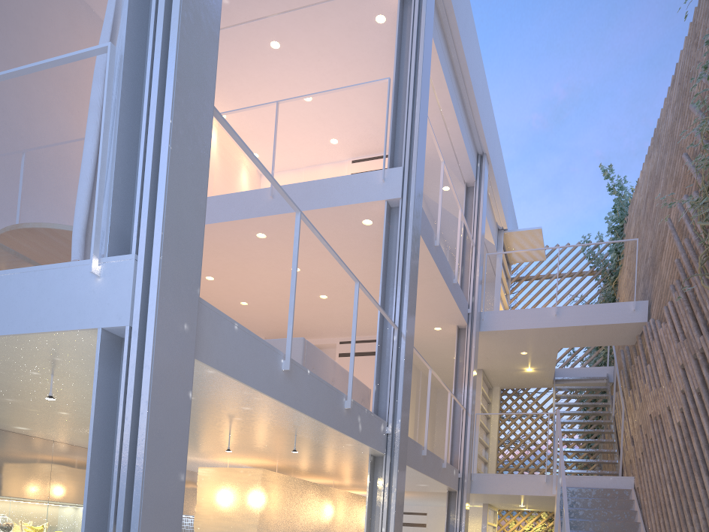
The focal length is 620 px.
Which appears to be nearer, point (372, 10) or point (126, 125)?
point (126, 125)

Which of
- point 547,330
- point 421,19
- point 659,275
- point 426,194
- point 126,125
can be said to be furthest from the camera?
point 426,194

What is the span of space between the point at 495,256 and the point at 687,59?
2427mm

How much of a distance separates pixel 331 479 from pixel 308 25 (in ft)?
9.07

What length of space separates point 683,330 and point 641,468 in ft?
3.79

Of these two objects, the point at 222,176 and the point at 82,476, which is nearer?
the point at 82,476

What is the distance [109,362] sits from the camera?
1.47 metres

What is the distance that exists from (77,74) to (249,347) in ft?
9.33

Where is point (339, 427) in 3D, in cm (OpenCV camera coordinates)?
(-7, 62, 249)

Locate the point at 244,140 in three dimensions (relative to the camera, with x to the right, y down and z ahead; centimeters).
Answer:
(-82, -87, 537)

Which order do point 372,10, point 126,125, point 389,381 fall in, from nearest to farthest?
1. point 126,125
2. point 389,381
3. point 372,10

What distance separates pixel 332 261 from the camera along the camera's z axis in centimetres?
428

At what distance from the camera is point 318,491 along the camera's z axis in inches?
160

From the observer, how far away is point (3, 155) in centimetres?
305

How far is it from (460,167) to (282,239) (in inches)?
78.3

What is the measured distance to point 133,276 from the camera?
4.90 feet

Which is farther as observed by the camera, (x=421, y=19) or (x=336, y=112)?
(x=336, y=112)

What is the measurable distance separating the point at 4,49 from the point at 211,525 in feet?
8.49

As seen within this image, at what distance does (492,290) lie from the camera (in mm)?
7240

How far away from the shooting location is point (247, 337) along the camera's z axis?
1918 millimetres

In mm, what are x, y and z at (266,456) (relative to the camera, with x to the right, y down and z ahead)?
(-503, 1006, 3375)

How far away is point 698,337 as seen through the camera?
3.21 m

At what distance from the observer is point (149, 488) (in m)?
1.29
